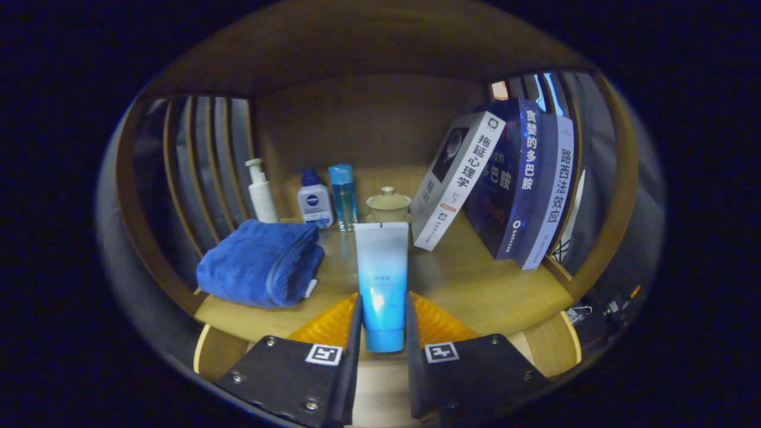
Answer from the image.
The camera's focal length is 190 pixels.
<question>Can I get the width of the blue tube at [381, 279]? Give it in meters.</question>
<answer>0.03 meters wide.</answer>
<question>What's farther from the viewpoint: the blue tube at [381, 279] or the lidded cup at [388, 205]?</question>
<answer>That would be the lidded cup.</answer>
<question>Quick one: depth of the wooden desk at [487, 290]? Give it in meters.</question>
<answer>That's 0.21 meters.</answer>
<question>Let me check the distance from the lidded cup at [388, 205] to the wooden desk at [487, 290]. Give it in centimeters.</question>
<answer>~22 centimeters</answer>
